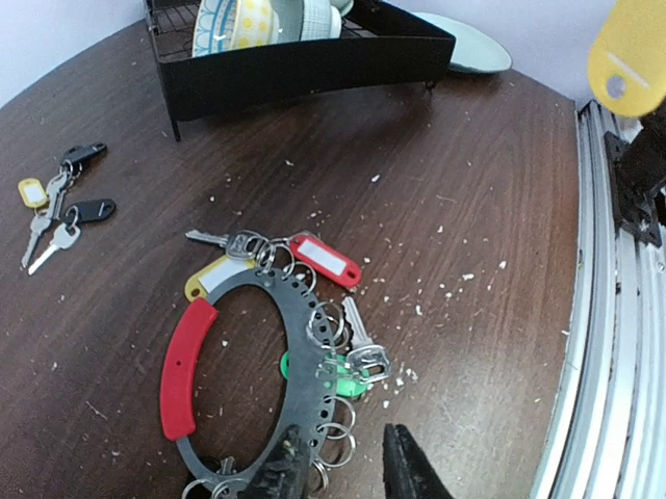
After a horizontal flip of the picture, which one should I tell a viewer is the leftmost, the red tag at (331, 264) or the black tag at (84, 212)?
the red tag
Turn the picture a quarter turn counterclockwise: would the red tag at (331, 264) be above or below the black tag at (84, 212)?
above
